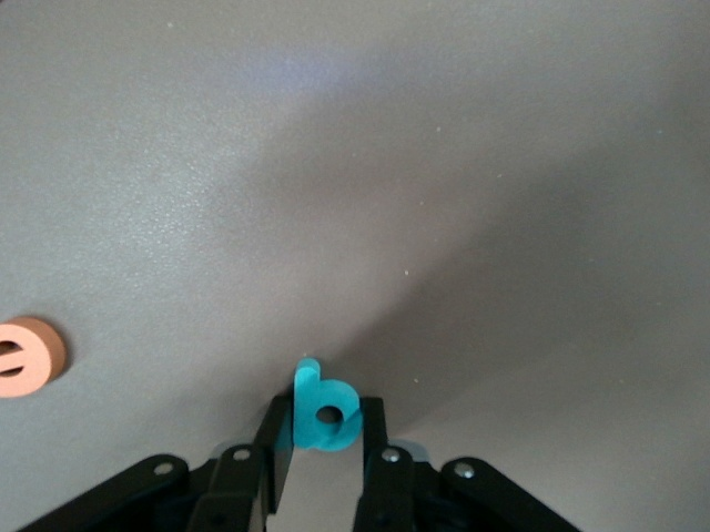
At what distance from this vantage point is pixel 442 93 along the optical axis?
0.456 feet

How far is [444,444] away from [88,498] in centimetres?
11.6

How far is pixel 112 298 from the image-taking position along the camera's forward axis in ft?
0.486

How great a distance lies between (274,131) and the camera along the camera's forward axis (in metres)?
0.140

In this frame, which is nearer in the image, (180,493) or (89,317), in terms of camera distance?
(180,493)

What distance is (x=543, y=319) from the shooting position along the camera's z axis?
155 millimetres

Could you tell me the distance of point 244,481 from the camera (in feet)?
0.349

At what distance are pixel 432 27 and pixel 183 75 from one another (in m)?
0.080

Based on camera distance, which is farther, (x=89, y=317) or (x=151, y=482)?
(x=89, y=317)

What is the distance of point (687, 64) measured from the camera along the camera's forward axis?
0.140m

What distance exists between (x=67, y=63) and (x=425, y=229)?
0.126 m

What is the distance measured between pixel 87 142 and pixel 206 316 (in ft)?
0.225

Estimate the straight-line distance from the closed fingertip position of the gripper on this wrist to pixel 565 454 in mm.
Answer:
93

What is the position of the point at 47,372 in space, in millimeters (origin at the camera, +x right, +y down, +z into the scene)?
(-104, 35, 142)

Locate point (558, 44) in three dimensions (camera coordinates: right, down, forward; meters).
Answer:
(0.065, -0.072, 0.137)

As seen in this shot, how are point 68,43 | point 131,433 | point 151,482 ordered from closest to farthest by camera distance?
point 151,482 → point 68,43 → point 131,433

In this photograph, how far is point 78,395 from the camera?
15.4 cm

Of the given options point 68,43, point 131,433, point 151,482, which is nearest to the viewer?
point 151,482

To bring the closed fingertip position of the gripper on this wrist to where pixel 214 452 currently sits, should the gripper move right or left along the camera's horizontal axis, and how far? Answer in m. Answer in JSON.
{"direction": "left", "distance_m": 0.042}

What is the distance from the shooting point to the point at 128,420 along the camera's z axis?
0.157m

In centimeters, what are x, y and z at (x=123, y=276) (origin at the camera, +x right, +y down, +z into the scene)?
(-8.1, 0.3, 14.7)

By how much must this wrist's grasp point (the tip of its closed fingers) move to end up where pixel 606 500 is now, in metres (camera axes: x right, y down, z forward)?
(0.111, 0.034, 0.007)

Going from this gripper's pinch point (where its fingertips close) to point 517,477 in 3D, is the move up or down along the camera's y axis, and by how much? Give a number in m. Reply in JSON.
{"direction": "down", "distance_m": 0.023}

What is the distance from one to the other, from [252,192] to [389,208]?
4.6 centimetres

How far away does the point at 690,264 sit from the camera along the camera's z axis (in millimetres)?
153

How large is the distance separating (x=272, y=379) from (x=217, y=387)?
0.020 m

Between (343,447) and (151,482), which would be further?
(343,447)
